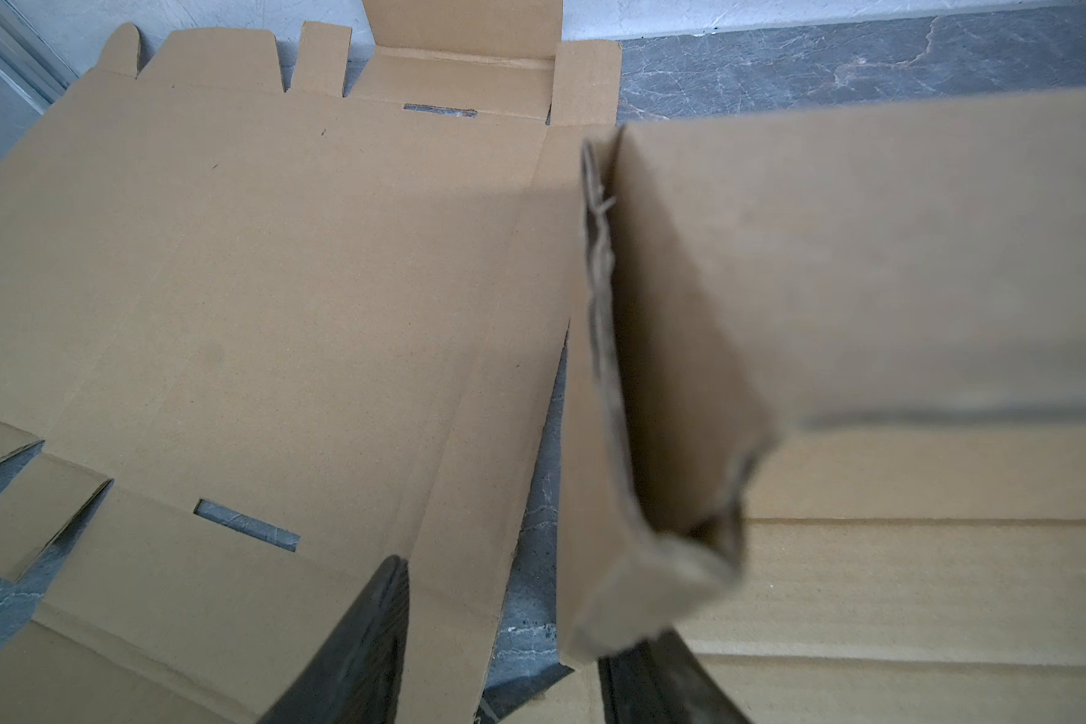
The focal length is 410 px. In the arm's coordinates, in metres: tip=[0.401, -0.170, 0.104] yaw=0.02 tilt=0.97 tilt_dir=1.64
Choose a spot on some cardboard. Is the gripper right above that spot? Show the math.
Cardboard: at (245, 288)
Spot straight below the gripper: (512, 587)
Offset right in the picture: about -0.157 m
Offset up in the picture: about 0.150 m
Picture right, in the arm's axes = (cos(yaw), sin(yaw)) = (cos(0.02), sin(0.02)) = (1.000, 0.020)
Picture up, in the arm's axes = (-sin(yaw), cos(yaw)) = (-0.020, 1.000)
Move = offset right * picture right + offset up * picture up = -0.157 * (1.000, 0.020) + 0.150 * (-0.020, 1.000) = (-0.160, 0.147) m
New position = tip + move = (0.401, -0.170) + (-0.160, 0.147) = (0.241, -0.023) m
Distance to move = sqrt((-0.160)^2 + 0.147^2) = 0.217 m
Lined up (within 0.02 m)? 0.217 >= 0.02, so no
